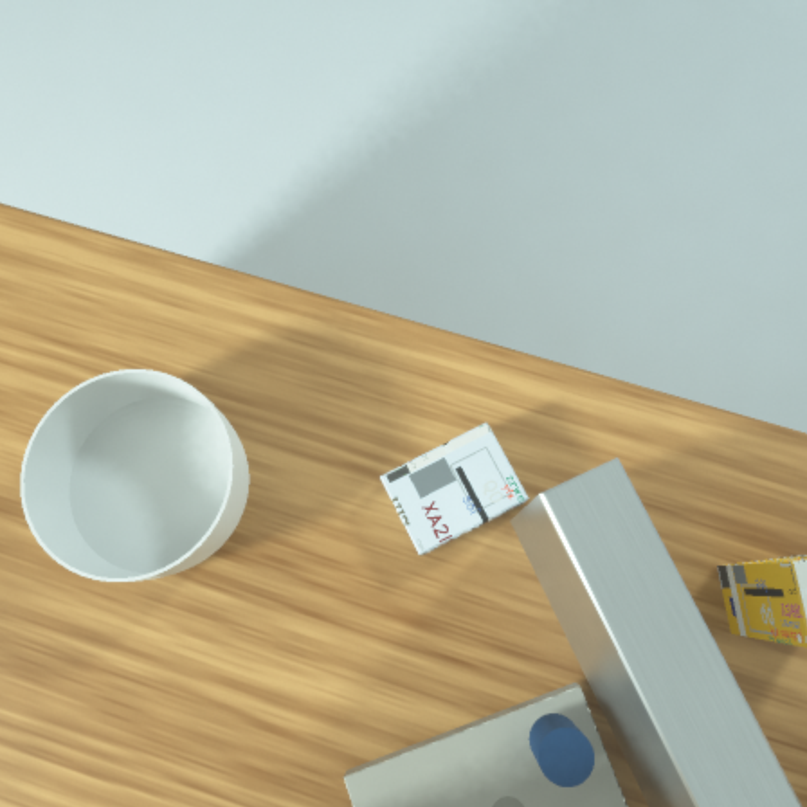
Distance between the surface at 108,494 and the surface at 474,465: 16 cm
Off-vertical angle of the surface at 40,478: 2 deg
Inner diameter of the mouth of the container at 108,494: 8 cm
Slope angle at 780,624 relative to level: 90 deg
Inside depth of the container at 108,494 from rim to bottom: 3 cm
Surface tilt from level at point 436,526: 0 deg
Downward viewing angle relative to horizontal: 76 deg
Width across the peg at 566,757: 2 cm
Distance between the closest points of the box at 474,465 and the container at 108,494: 6 cm
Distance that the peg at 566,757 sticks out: 3 cm
